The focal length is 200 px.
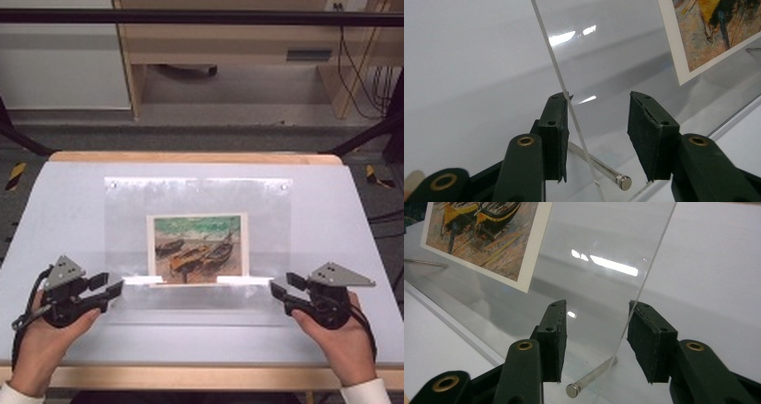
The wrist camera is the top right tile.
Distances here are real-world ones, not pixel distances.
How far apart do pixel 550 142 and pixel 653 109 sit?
1.74 inches

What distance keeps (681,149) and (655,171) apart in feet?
0.050

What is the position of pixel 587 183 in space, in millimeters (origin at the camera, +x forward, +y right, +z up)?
(148, 4, -60)

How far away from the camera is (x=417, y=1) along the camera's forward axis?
26.0cm

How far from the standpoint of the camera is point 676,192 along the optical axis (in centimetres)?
7.3

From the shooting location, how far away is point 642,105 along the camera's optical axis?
0.087 m

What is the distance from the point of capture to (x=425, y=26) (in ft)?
0.767

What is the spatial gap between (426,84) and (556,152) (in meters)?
0.178

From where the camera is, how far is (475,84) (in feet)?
0.633

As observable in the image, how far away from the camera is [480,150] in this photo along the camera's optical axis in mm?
156

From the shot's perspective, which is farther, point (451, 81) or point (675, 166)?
point (451, 81)

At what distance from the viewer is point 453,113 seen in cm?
17.1

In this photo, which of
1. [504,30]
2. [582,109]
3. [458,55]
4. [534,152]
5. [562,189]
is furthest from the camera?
[504,30]

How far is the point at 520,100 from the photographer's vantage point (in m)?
0.189

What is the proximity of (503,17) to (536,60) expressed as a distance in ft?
0.313

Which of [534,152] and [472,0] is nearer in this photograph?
[534,152]

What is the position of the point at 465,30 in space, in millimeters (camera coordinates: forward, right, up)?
(239, -143, 86)

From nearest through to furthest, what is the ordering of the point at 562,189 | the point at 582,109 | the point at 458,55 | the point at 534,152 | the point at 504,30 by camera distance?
the point at 534,152 < the point at 562,189 < the point at 582,109 < the point at 458,55 < the point at 504,30

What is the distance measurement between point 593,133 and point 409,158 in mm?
141

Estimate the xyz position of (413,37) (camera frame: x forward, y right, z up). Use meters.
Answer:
(0.220, -0.193, 0.073)

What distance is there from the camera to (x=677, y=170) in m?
0.072

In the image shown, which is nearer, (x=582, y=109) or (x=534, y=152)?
(x=534, y=152)

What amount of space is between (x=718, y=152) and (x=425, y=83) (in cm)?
23.0
